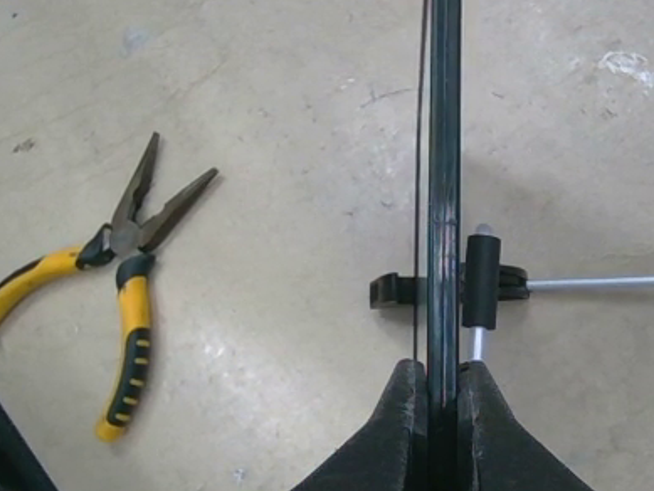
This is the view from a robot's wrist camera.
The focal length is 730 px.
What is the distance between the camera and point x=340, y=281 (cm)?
37.0 centimetres
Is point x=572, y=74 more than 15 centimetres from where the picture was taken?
Yes
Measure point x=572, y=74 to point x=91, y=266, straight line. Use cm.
27.0 centimetres
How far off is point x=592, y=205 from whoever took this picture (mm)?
332 millimetres
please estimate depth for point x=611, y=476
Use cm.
30.2 centimetres
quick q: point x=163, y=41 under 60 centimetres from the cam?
Yes
